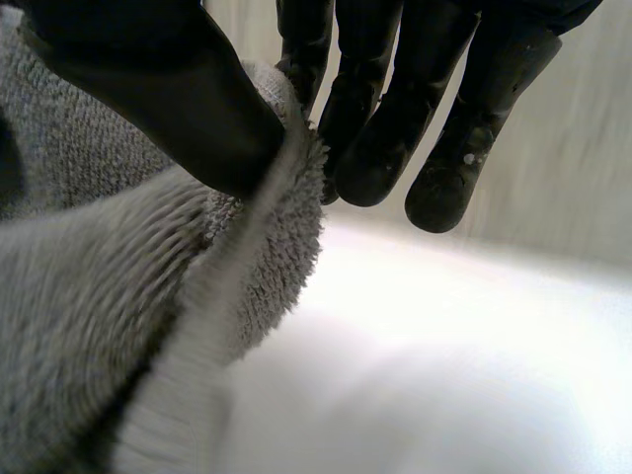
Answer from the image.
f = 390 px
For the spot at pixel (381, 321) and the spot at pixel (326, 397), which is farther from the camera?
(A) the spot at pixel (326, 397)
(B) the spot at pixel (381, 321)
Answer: (B) the spot at pixel (381, 321)
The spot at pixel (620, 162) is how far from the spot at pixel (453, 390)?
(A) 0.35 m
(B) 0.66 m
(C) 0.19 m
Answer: (A) 0.35 m
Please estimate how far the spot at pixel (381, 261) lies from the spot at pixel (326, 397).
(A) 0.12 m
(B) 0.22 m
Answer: (B) 0.22 m
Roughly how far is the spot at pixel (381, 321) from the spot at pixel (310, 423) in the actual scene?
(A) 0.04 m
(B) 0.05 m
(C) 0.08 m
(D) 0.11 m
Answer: (D) 0.11 m
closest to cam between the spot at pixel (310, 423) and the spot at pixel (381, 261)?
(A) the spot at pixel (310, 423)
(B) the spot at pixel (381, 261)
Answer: (A) the spot at pixel (310, 423)
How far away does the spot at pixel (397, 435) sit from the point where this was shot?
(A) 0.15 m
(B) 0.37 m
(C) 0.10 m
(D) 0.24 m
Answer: (D) 0.24 m
